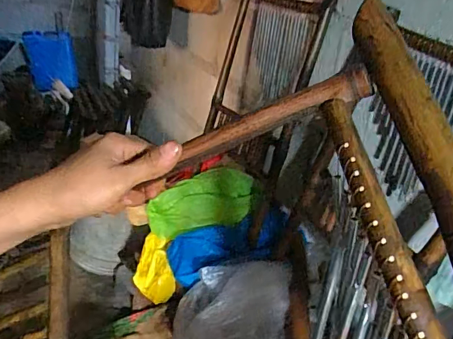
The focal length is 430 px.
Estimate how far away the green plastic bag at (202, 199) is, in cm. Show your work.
Endpoints: (146, 215), (258, 188)
True span: about 24.8 cm
Apparent span = sqrt((258 - 146)^2 + (215 - 188)^2) = 115 px
Distance = focal length * true span / apparent span = 430 * 24.8 / 115 = 92.7 cm
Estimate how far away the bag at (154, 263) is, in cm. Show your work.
Endpoints: (148, 233), (164, 302)
True span: about 14.4 cm
Apparent span = sqrt((164 - 148)^2 + (302 - 233)^2) = 71 px
Distance = focal length * true span / apparent span = 430 * 14.4 / 71 = 87.2 cm
